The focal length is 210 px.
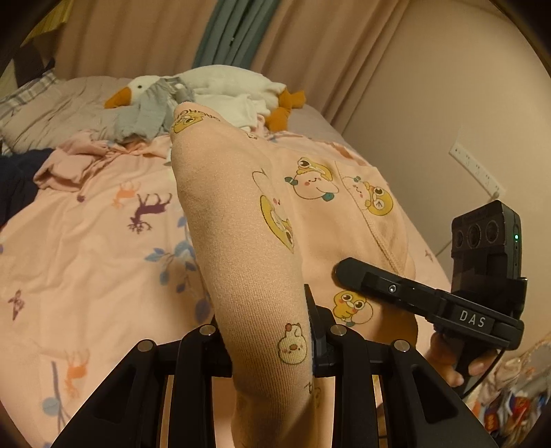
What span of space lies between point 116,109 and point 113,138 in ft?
0.558

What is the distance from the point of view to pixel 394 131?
1.187 meters

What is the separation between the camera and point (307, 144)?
0.746 meters

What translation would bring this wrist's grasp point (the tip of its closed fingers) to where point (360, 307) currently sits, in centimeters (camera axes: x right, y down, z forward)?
(6.4, 1.7, 1.2)

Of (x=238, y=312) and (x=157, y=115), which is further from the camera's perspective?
(x=157, y=115)

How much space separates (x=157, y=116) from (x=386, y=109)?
1.496 meters

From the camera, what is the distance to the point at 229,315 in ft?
0.223

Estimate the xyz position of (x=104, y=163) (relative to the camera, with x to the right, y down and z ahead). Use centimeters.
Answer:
(-44.4, -19.2, 40.3)

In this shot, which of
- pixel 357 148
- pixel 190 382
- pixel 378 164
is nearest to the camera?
pixel 190 382

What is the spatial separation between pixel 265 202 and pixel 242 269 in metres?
0.033

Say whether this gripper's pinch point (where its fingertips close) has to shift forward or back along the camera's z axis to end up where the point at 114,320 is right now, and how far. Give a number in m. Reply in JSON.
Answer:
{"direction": "forward", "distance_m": 0.095}

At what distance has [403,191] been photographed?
3.868ft

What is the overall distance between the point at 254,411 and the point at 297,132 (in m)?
0.958

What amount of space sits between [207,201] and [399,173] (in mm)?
1466

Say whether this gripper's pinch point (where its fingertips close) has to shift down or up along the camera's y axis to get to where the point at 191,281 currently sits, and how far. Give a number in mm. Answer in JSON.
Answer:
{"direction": "down", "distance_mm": 37}

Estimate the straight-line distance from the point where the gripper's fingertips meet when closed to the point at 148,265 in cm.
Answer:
27.3

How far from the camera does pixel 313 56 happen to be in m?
1.026

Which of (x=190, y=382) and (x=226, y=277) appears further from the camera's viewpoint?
(x=226, y=277)

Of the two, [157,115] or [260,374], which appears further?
[157,115]

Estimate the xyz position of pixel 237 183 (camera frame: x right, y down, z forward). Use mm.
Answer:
(-16, -23, 91)

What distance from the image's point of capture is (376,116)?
1300 mm

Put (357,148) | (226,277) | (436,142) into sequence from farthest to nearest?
1. (357,148)
2. (436,142)
3. (226,277)

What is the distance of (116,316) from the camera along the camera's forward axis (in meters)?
0.230

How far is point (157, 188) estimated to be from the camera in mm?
427

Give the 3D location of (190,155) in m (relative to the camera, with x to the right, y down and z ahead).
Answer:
(-0.043, -0.042, 0.098)

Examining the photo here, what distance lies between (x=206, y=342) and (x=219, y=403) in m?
0.233

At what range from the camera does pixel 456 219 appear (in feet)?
0.522
